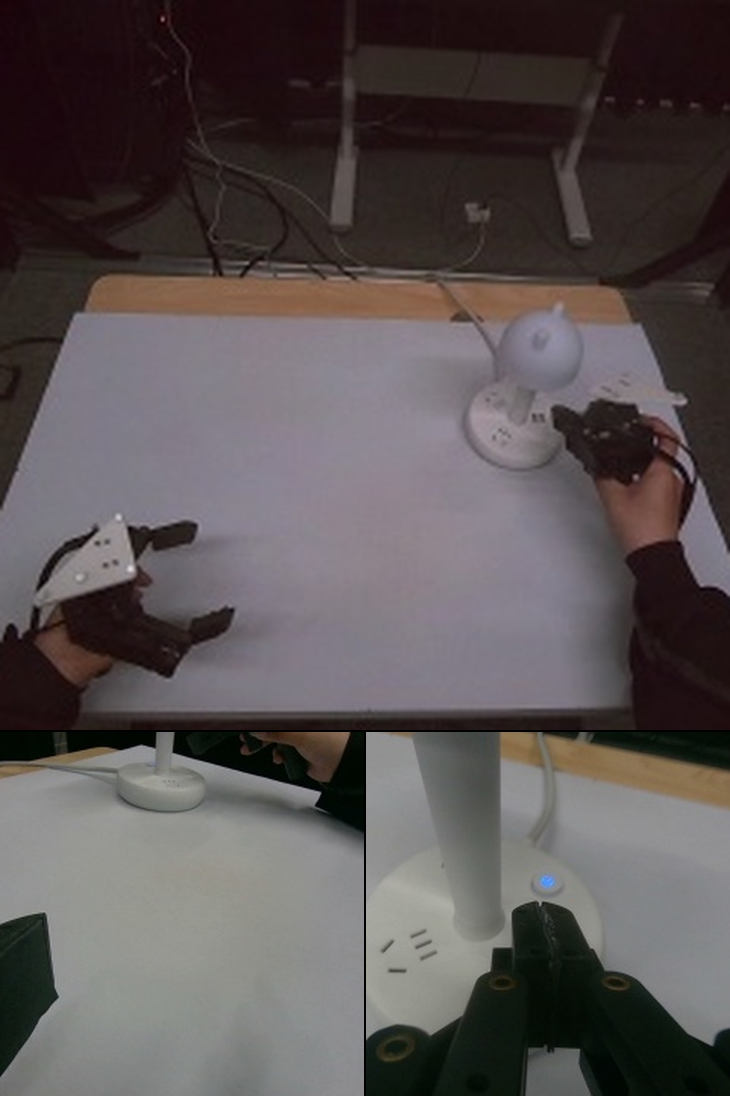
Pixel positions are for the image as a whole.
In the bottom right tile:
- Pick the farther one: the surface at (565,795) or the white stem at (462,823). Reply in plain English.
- My answer is the surface at (565,795).
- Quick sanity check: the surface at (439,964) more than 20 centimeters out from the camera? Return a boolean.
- False
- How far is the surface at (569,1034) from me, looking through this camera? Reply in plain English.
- Approximately 8.2 centimeters.
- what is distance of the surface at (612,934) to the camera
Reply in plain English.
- I'd say 19.7 centimeters.
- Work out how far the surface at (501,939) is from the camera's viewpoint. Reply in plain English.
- Depth: 14.8 centimeters.
